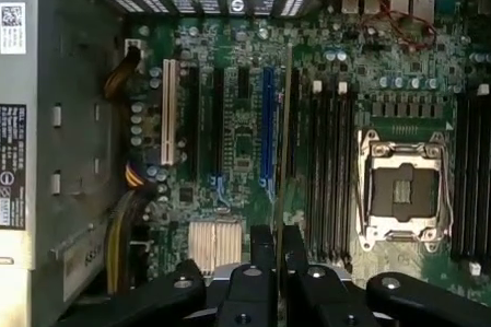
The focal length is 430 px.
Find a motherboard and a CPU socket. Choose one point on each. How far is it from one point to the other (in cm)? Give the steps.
Motherboard: pixel (349, 123), depth ≈ 35.8 cm
CPU socket: pixel (402, 183), depth ≈ 36.0 cm
Offset across the image ≈ 6.8 cm
Depth offset = 36.0 − 35.8 = 0.2 cm
Total distance = √(offset across the image² + depth offset²) = √(6.8² + 0.2²) = 6.8 cm
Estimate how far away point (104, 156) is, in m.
0.324
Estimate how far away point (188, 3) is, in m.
0.319
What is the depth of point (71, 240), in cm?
26.4
